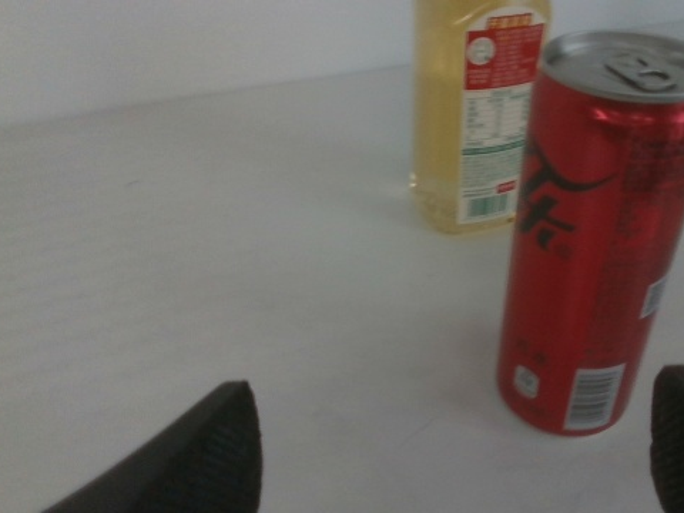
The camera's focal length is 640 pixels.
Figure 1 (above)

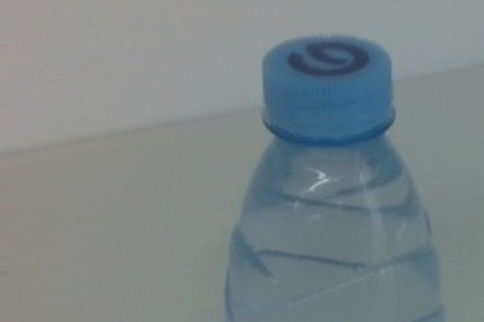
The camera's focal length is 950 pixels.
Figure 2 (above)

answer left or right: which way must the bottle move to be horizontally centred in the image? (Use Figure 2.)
left
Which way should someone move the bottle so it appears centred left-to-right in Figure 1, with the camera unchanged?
left
